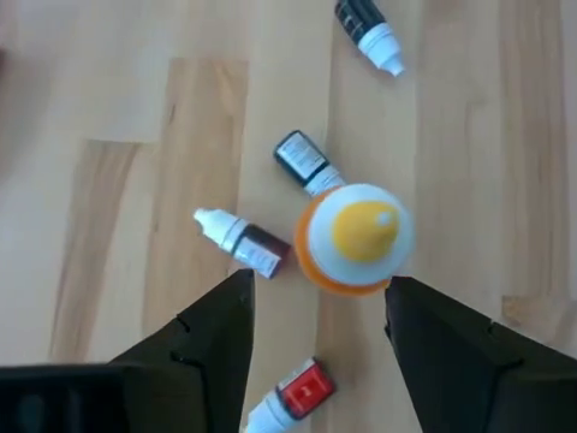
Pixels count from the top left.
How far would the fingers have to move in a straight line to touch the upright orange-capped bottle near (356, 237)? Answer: My estimate: 0.022 metres.
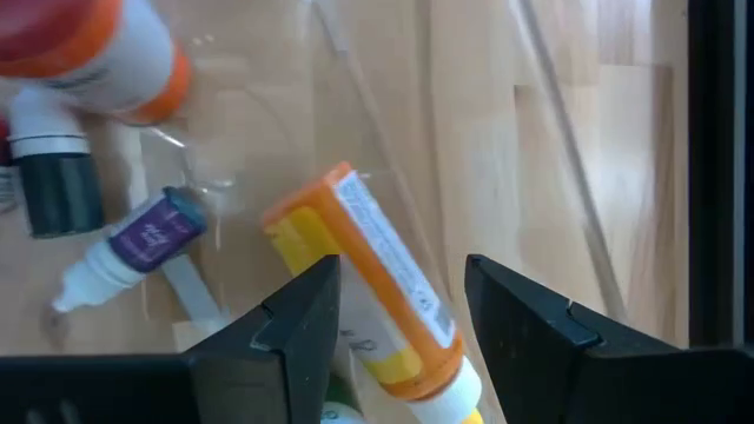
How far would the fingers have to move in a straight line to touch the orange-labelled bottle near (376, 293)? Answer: My estimate: 0.014 metres.
